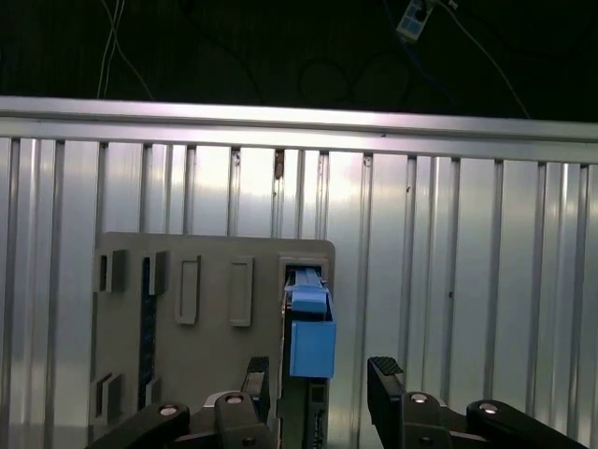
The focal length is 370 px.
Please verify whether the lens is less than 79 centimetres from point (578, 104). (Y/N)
N.
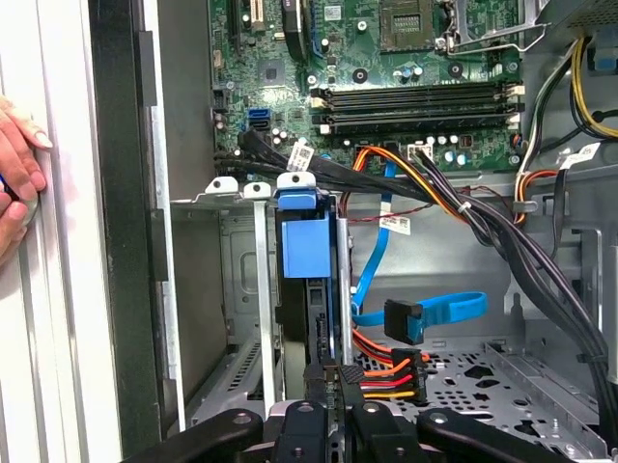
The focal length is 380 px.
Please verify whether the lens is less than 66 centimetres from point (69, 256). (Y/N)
Y.
